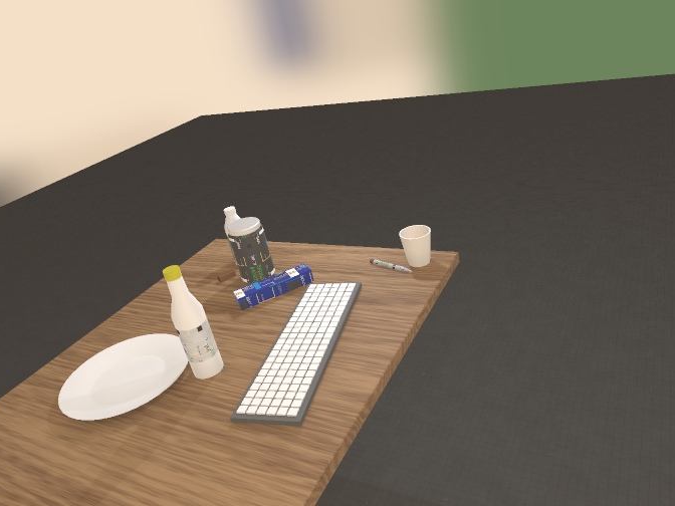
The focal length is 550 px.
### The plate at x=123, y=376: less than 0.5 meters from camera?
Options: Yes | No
No

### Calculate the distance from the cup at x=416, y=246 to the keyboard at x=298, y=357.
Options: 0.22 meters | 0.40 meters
0.40 meters

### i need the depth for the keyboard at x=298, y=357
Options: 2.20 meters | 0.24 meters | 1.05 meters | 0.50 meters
1.05 meters

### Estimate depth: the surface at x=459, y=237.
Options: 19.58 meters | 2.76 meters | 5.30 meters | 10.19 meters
2.76 meters

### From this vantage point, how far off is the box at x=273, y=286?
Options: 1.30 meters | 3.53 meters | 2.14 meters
1.30 meters

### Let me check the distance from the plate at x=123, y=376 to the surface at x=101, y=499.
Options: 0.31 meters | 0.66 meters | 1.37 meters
0.31 meters

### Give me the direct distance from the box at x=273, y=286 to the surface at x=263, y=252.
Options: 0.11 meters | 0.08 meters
0.11 meters

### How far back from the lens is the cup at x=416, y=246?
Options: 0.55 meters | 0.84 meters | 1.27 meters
1.27 meters

